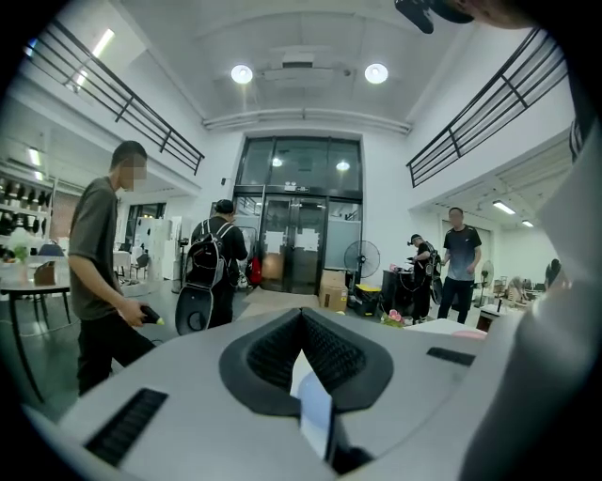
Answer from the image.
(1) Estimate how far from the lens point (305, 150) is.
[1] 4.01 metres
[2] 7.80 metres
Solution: [1]
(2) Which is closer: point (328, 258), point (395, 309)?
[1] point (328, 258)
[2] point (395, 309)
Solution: [2]
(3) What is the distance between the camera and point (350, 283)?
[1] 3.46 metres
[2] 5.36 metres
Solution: [1]
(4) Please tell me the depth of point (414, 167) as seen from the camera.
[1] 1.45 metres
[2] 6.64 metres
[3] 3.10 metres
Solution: [3]
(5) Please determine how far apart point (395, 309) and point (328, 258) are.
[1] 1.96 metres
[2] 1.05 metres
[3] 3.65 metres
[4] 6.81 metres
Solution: [1]
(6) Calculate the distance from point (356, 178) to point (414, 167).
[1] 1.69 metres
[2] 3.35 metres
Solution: [1]
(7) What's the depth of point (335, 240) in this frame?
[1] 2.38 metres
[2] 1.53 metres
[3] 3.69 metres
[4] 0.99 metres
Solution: [3]
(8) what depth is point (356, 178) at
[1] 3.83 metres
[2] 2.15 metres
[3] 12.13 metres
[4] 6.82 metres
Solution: [1]
